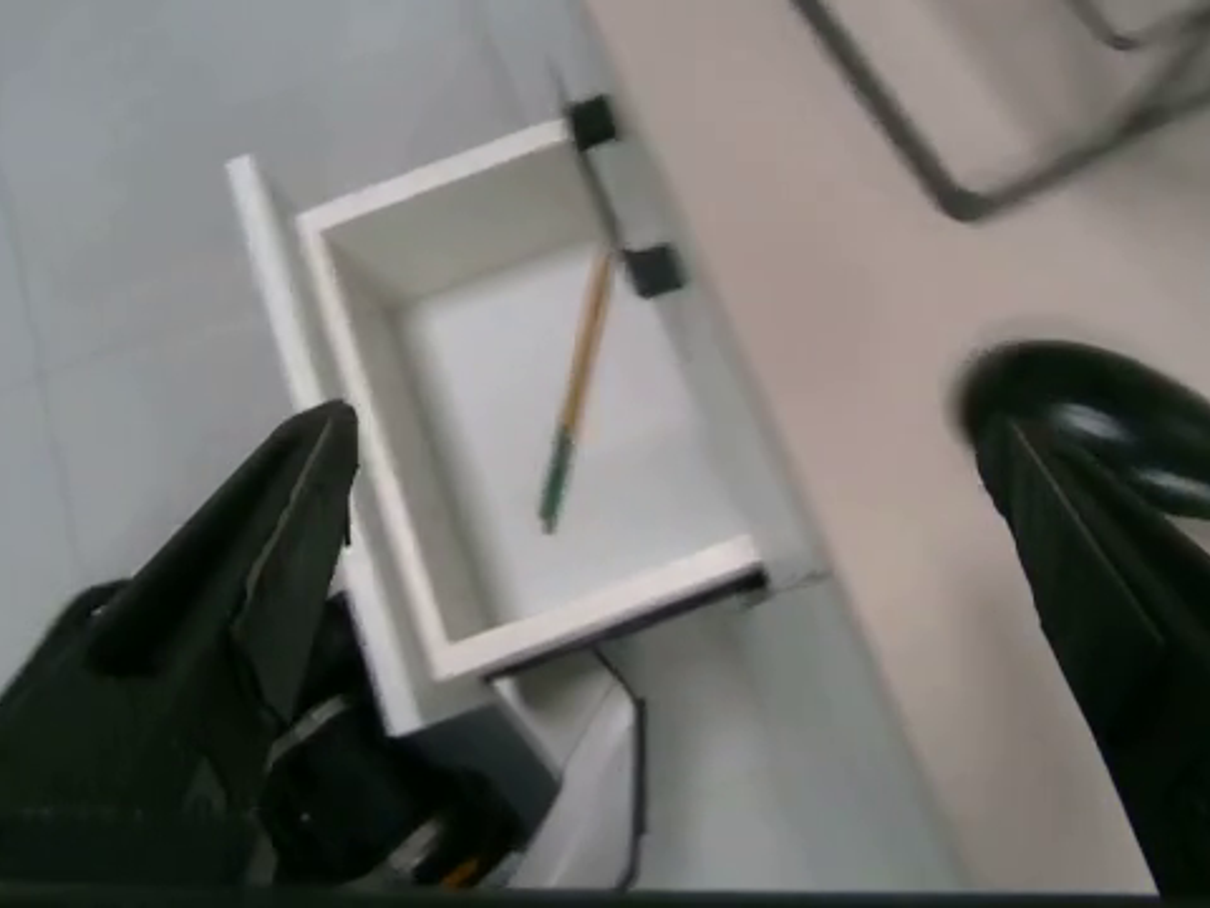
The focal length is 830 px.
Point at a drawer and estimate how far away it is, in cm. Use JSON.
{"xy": [422, 276], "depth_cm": 63.4}
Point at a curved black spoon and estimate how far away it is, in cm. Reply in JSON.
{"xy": [1155, 432], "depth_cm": 19.8}
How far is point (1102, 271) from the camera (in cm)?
23.5
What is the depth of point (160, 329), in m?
1.135
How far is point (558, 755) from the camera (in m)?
0.759
